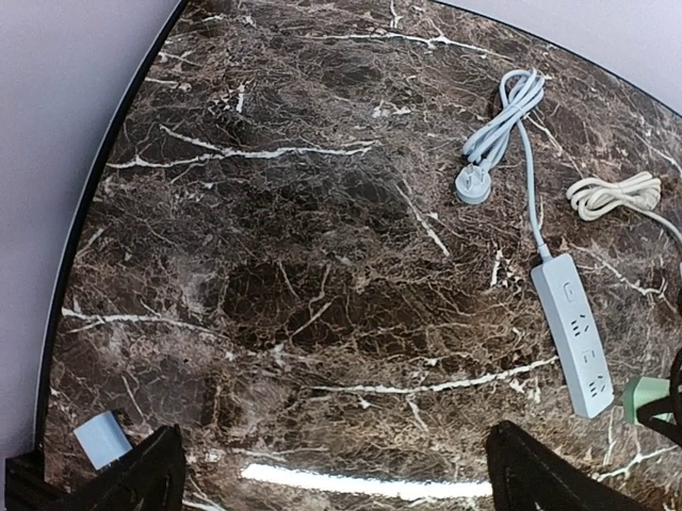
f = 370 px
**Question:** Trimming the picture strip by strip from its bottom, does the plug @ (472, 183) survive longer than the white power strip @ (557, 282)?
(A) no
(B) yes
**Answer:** B

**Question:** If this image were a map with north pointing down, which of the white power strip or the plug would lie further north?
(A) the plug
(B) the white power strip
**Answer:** B

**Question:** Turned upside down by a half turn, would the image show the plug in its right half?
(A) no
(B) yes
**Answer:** A

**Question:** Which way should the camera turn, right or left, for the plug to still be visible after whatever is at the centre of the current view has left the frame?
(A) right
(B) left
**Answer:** A

